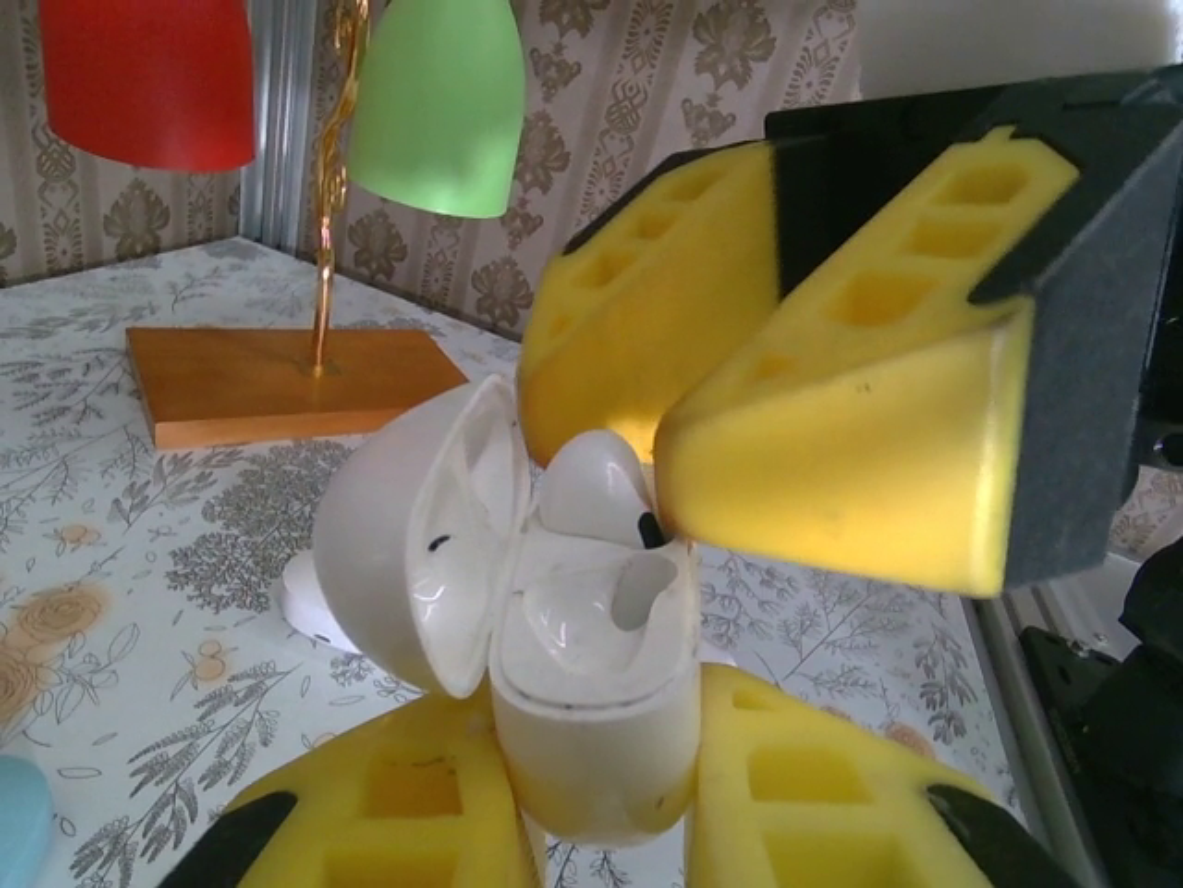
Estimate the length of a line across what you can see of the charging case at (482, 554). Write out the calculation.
True size ~ 4.5 cm
Edge pixels: (366, 441), (693, 762)
Size in pixels = sqrt((693 - 366)**2 + (762 - 441)**2) = 458 px
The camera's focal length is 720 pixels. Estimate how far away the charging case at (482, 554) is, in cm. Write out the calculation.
Depth = focal length * true size / size in pixels = 720 * 4.5 / 458 = 7.1 cm
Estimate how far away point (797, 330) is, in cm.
7.9
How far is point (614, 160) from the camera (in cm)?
64.0
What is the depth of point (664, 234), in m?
0.114
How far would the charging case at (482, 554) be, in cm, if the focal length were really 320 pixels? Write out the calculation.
Depth = focal length * true size / size in pixels = 320 * 4.5 / 458 = 3.1 cm
